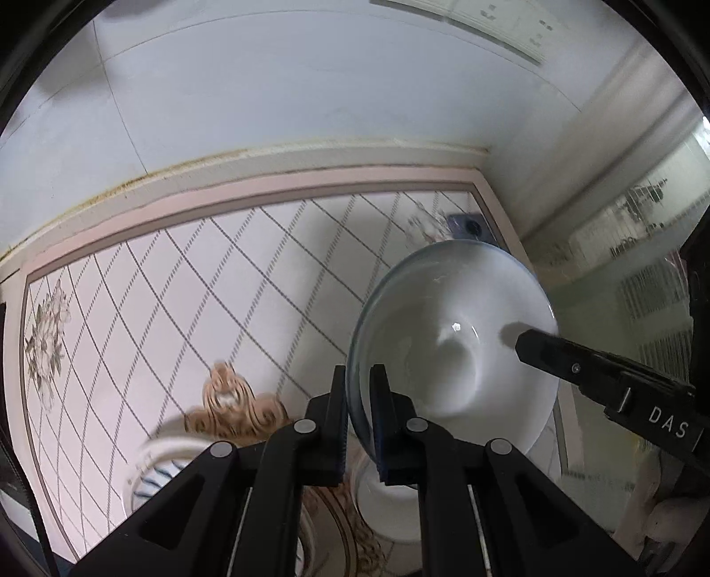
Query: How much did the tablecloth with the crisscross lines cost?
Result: I can't tell its price from the photo.
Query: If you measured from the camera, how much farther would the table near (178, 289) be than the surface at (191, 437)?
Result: 0.082 m
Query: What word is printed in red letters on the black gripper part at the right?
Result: The letters on it are white rather than red, and they read "DAS".
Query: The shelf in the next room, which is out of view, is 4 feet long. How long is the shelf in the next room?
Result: 4 feet
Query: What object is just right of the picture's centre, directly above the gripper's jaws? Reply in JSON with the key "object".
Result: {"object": "white bowl"}
